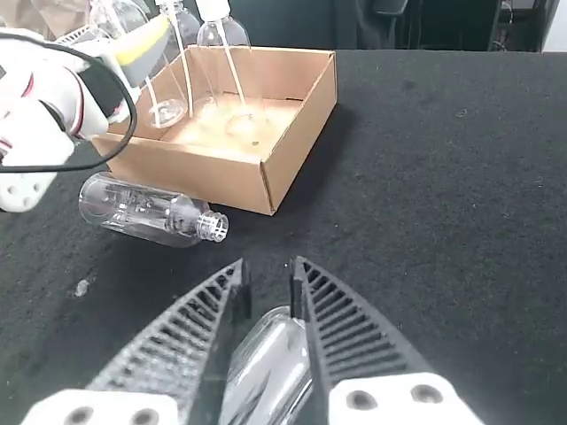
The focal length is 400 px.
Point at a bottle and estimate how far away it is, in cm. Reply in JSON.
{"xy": [164, 217], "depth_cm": 26.0}
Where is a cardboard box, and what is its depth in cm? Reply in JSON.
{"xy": [191, 159], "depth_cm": 26.5}
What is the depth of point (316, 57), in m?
0.329
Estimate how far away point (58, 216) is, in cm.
31.2
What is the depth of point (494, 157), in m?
0.280
